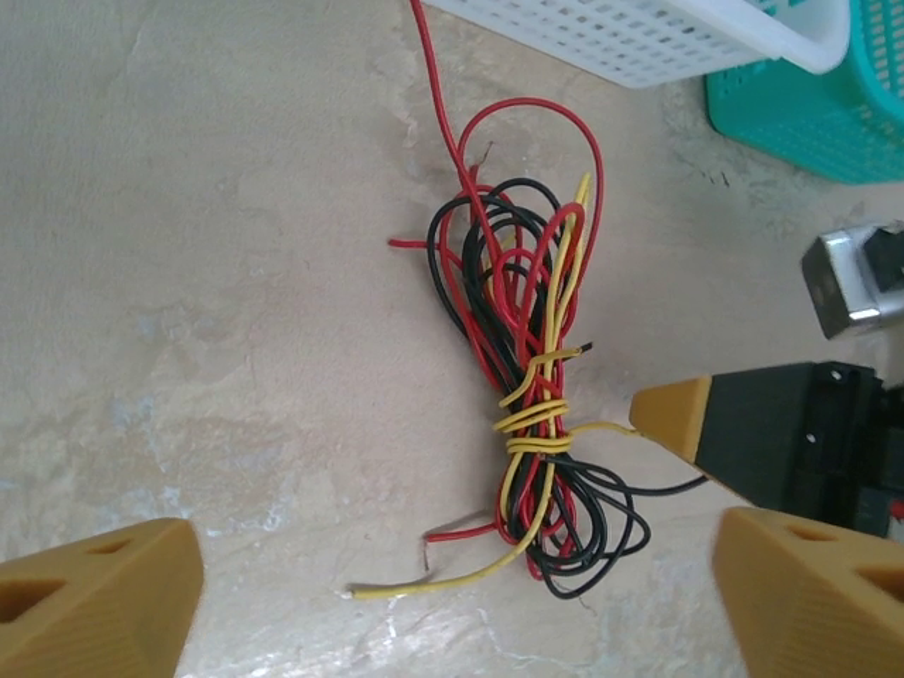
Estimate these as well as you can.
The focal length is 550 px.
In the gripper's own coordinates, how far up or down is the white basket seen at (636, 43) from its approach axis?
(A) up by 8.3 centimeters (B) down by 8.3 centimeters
A
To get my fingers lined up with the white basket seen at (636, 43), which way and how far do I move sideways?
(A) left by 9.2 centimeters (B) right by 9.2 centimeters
B
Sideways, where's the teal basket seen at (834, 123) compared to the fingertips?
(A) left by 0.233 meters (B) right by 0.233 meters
B
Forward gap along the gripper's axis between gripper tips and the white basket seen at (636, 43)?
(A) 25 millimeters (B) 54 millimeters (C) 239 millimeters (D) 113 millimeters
C
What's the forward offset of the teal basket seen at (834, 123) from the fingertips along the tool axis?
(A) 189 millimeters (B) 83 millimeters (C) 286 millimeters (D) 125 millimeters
C
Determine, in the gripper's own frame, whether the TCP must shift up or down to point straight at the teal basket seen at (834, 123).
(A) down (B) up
B
